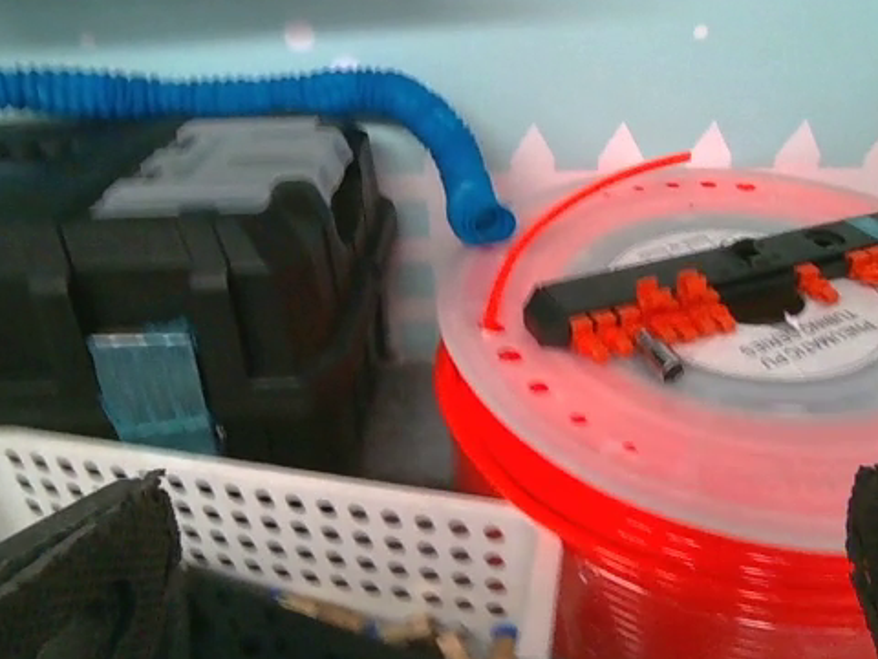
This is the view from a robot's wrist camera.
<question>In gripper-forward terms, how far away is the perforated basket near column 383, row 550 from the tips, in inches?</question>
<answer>5.8 inches</answer>
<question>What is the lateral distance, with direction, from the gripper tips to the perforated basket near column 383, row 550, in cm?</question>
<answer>Left by 4.8 centimetres</answer>
